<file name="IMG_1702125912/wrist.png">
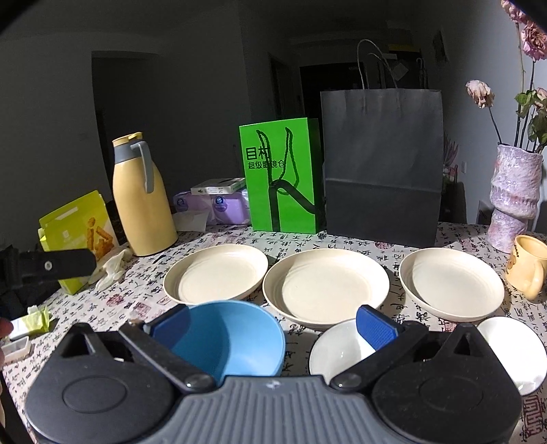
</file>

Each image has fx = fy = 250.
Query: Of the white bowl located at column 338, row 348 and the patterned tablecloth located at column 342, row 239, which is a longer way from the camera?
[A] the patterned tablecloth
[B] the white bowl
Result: [A]
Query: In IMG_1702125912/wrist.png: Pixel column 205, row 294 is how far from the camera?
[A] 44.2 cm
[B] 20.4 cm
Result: [A]
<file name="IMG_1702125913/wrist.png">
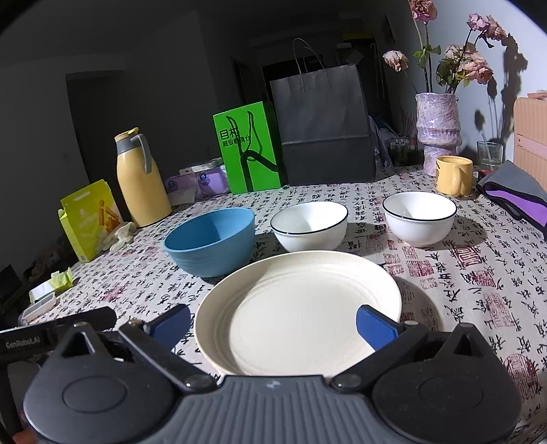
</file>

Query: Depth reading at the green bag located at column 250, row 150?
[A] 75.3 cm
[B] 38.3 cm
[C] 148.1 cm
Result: [A]
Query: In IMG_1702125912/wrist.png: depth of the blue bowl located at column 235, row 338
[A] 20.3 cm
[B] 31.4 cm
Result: [B]
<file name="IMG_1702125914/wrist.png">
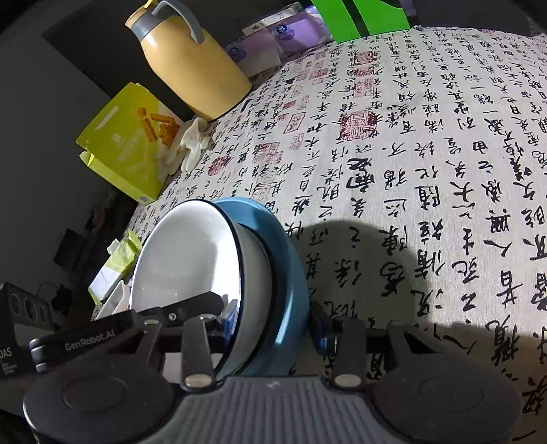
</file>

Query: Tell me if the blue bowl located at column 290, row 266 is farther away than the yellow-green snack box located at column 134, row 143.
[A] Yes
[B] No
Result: [B]
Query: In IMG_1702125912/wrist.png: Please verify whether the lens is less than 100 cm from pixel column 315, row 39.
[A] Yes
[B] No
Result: [B]
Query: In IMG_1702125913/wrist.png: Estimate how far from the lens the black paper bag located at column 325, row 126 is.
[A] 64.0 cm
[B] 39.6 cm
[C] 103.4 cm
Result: [A]
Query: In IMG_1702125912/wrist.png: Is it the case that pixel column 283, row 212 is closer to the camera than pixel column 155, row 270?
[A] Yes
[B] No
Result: [B]
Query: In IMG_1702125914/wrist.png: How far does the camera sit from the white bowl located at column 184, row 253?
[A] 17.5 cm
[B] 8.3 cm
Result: [A]
